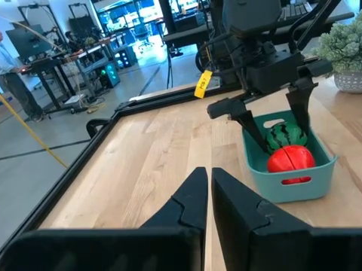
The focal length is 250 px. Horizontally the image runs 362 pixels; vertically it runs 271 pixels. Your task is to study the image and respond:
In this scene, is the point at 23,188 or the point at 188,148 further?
the point at 23,188

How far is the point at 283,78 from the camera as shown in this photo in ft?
0.96

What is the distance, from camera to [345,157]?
0.34m

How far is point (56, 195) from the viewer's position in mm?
470

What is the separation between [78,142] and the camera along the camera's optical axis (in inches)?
119.11

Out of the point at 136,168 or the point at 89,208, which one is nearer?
the point at 89,208

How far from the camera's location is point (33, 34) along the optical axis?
145.15 inches

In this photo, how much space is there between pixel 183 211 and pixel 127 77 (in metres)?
5.44

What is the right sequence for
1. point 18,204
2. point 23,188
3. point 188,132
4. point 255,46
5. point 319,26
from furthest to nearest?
point 23,188
point 18,204
point 319,26
point 188,132
point 255,46

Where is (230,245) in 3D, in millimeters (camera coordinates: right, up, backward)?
(16, -36, -78)

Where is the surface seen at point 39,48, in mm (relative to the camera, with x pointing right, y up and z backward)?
(-2159, 1323, -3755)

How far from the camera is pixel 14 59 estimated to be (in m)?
3.95

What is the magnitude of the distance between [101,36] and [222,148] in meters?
4.96

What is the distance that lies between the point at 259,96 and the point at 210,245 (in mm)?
212

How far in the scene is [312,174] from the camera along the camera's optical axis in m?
0.27

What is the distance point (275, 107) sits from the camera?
0.54 meters

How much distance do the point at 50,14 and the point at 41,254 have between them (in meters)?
5.37

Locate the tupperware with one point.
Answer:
[322,163]
